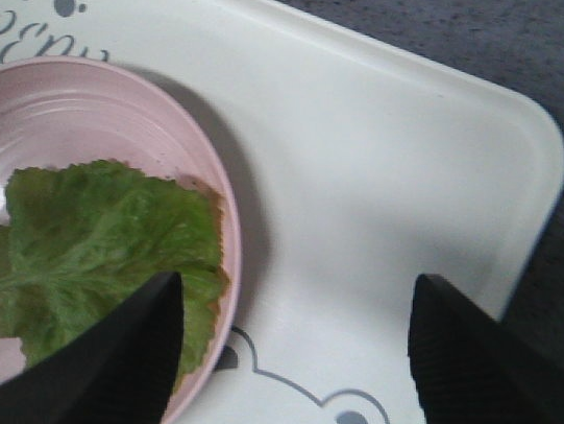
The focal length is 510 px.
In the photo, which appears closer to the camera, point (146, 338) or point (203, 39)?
point (146, 338)

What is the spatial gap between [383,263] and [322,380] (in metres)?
0.062

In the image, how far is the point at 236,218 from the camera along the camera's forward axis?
241 millimetres

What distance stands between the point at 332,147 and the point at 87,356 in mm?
186

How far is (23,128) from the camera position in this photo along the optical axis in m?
0.284

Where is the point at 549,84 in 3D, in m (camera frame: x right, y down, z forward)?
(0.128, -0.061, 0.241)

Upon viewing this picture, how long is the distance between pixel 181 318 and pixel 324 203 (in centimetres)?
14.2

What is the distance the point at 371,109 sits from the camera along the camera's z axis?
24.9 cm

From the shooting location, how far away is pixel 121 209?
245 millimetres

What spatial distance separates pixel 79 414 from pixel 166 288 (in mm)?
39

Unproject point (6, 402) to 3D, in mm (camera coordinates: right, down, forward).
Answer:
(-35, 24, 69)

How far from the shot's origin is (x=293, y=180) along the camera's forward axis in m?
0.255

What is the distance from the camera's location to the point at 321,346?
249mm

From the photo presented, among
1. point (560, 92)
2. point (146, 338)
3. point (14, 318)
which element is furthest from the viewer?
point (14, 318)

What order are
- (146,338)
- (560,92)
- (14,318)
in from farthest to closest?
(14,318) → (560,92) → (146,338)

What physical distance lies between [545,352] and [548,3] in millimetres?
165

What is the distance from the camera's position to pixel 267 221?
0.257 metres

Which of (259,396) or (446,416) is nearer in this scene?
(446,416)

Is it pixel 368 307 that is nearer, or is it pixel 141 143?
pixel 368 307

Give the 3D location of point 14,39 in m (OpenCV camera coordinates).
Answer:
(-0.149, -0.096, 0.289)

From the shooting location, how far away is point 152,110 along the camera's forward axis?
26.8cm

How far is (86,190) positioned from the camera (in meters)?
0.264

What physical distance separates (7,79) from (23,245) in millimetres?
88
